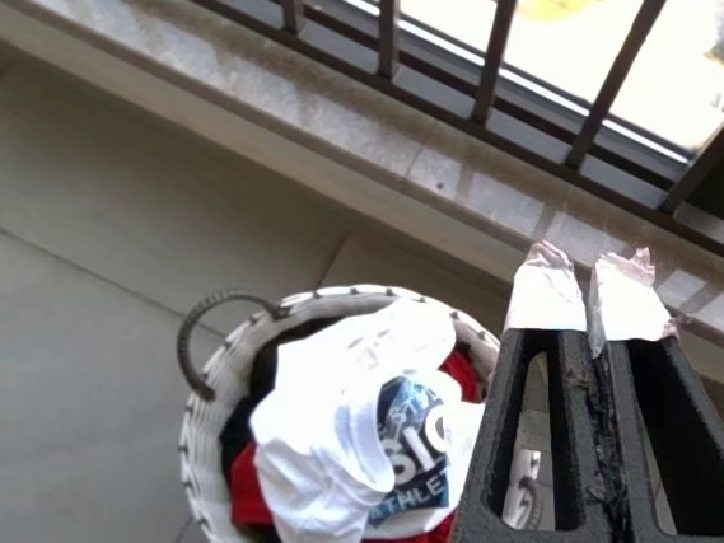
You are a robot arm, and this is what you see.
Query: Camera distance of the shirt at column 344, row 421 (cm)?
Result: Maybe 70.5cm.
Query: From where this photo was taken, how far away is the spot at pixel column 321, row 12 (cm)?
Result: That's 87.8cm.
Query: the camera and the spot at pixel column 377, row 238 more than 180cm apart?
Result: no
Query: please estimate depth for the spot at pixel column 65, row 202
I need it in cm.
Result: I'd say 113.3cm.
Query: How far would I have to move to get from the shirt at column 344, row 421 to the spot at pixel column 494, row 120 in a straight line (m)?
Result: 0.355m or so.
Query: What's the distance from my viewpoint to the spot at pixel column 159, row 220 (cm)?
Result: Its depth is about 111.9cm.
